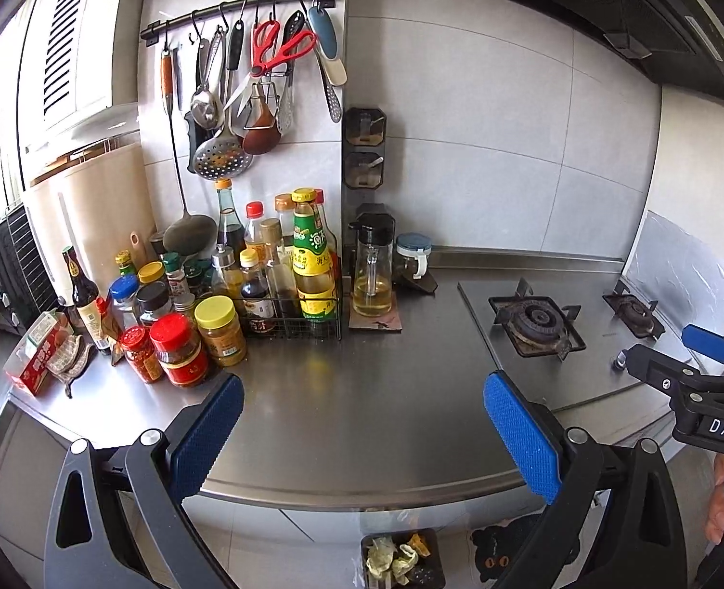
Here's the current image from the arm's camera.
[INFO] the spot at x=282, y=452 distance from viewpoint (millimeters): 357
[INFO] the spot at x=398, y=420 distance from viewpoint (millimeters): 410
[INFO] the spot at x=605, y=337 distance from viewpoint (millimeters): 526
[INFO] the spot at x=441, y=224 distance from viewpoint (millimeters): 735
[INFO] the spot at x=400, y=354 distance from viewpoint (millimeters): 522
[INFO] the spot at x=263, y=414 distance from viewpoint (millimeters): 406
